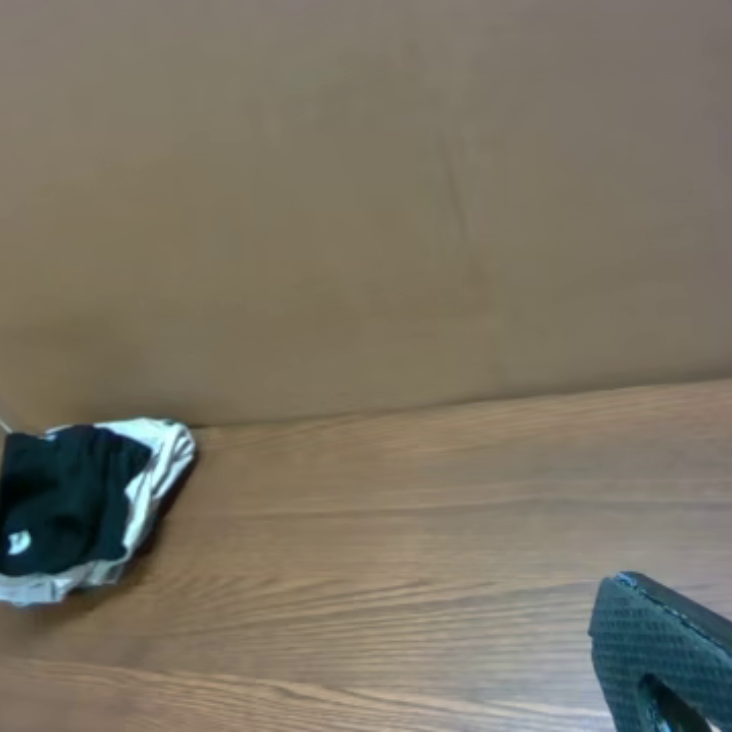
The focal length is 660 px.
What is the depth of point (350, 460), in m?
0.885
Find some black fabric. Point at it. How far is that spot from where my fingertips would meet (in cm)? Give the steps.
Where the fingertips would meet: at (281, 605), depth ~ 9.5 cm
Black fabric: at (59, 501), depth ~ 84.5 cm
Ahead = object depth - fingertip depth = 84.5 - 9.5 = 75.0 cm
Right of the fingertips ~ -28.6 cm
Down from the fingertips ~ 14.2 cm
Straight-line distance = sqrt(ahead**2 + right**2 + down**2) = sqrt(75.0**2 + (-28.6)**2 + 14.2**2) = 81.5 cm
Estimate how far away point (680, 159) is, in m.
0.592
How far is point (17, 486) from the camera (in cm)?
86.6
